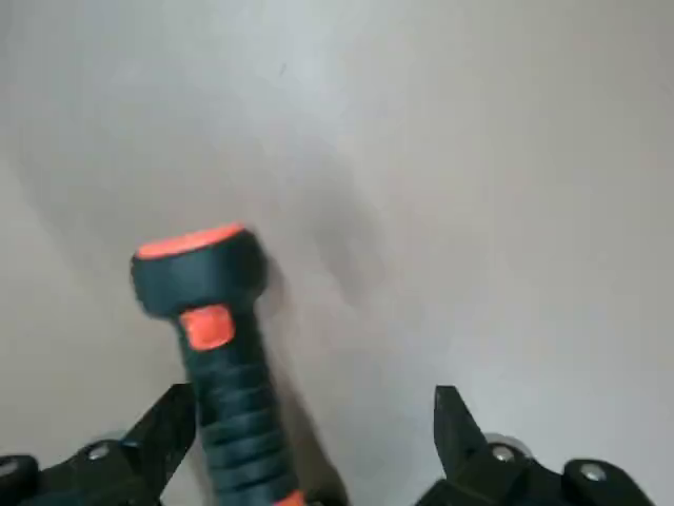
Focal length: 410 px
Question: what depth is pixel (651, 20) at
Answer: 21.3 cm

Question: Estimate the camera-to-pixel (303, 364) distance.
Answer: 22.2 cm

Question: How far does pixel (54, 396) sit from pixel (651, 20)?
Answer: 37.6 cm

